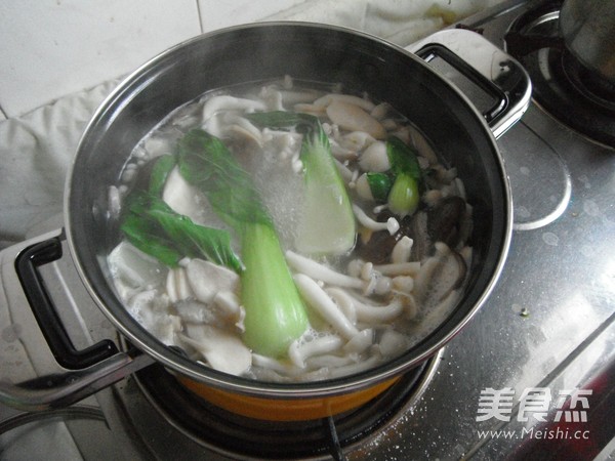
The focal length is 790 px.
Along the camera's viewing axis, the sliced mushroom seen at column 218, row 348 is 0.424m out.
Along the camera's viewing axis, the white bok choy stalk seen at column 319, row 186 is 0.487m out.
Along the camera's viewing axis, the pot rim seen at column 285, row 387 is 0.363m out.
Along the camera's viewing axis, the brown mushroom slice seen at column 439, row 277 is 0.458m out.
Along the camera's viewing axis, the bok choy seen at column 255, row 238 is 0.459m out.
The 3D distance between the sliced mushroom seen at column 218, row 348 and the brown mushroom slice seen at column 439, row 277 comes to 0.134m.
